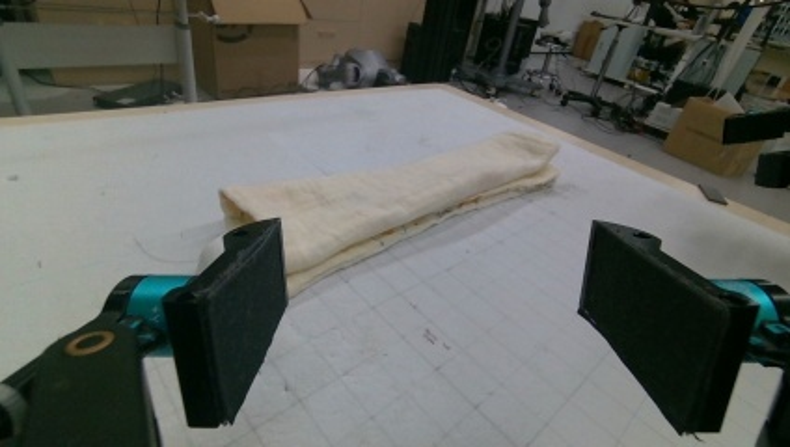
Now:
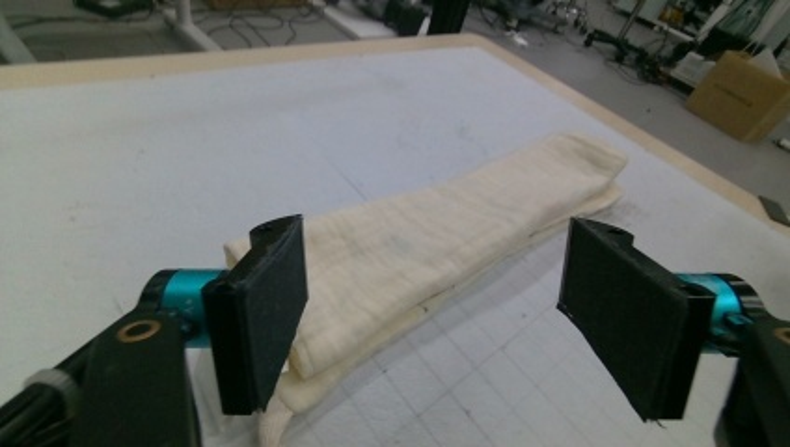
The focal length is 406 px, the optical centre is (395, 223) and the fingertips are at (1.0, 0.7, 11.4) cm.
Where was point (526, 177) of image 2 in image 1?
[470, 160]
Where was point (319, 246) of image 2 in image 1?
[293, 198]
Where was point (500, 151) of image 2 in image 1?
[454, 152]
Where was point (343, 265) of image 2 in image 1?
[313, 210]
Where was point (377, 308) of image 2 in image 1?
[338, 232]
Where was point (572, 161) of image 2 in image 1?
[513, 151]
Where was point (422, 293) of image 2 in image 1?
[375, 224]
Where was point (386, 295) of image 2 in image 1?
[346, 225]
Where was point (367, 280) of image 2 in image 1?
[331, 218]
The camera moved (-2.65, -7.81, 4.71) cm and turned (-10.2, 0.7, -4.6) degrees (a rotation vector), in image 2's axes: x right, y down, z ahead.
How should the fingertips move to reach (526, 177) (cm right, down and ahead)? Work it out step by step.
In image 1: (470, 160)
Lens distortion: small
Without the rotation = (470, 160) rotated by (10.2, -0.7, 4.6) degrees = (476, 90)
Parallax in y = 90 - 177 = -87 px
Pixels from centre = 90 - 223 = -133 px
Depth = (focal length * move down - pixels from centre * move ahead) / parallax = (406 * (-7.81) - (-133) * 4.71) / (-87) = (-3170.86 - (-626.43)) / (-87) = -2544.43 / (-87) = 29.2 cm
Right of the camera = (x - centre x) * depth / focal length = (526 - 395) * 29.2 / 406 = 9.4 cm
Down from the camera = (y - centre y) * depth / focal length = (177 - 223) * 29.2 / 406 = -3.3 cm
Offset = (right, down, depth) - fingertips = (9.4, -3.3, 29.2) - (1.0, 0.7, 11.4) = (8.4, -4.0, 17.8) cm
Would closing now pinch that exact spot? no
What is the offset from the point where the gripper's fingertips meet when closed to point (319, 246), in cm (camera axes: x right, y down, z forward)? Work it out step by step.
In image 1: (293, 198)
Lens distortion: small
Without the rotation = (293, 198) rotated by (10.2, -0.7, 4.6) degrees = (290, 115)
Parallax in y = 115 - 246 = -131 px
Pixels from centre = 115 - 223 = -108 px
Depth = (focal length * move down - pixels from centre * move ahead) / parallax = (406 * (-7.81) - (-108) * 4.71) / (-131) = (-3170.86 - (-508.68)) / (-131) = -2662.18 / (-131) = 20.3 cm
Right of the camera = (x - centre x) * depth / focal length = (319 - 395) * 20.3 / 406 = -3.8 cm
Down from the camera = (y - centre y) * depth / focal length = (246 - 223) * 20.3 / 406 = 1.2 cm
Offset = (right, down, depth) - fingertips = (-3.8, 1.2, 20.3) - (1.0, 0.7, 11.4) = (-4.8, 0.5, 8.9) cm
Would closing now pinch that exact spot? no
